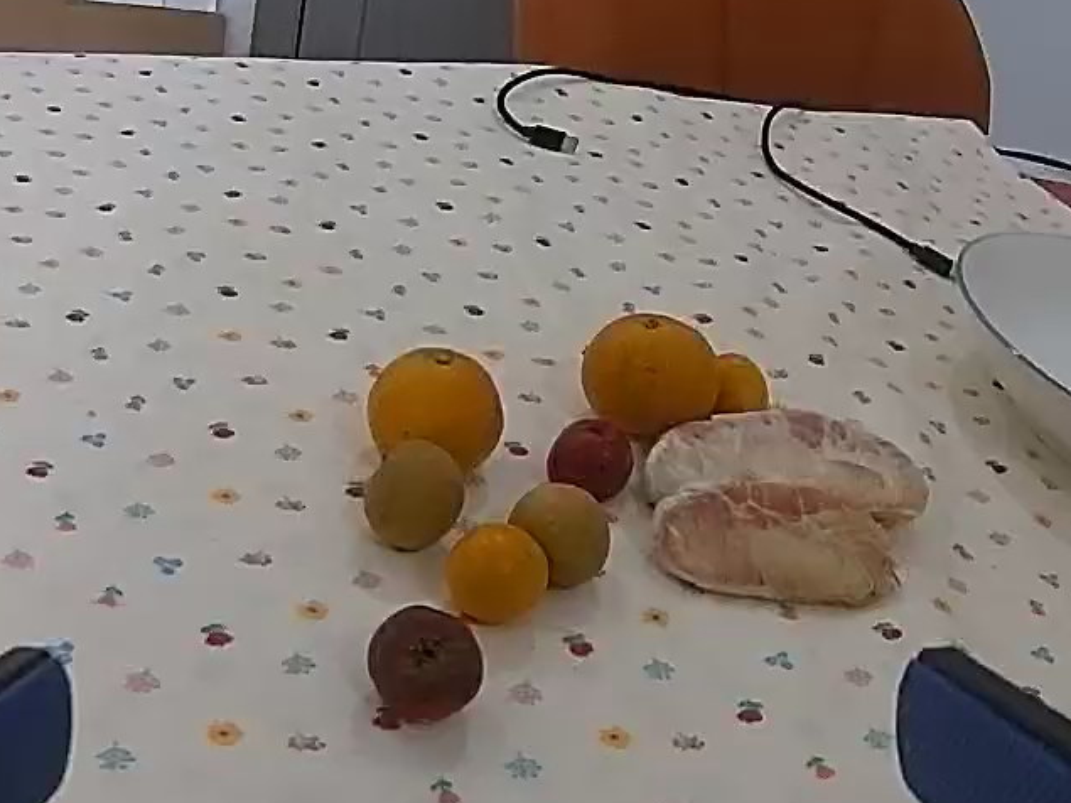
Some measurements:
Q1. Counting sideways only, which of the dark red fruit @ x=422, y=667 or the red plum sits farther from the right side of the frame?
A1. the dark red fruit

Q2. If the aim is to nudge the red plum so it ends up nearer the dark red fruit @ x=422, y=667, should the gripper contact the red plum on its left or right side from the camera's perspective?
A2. right

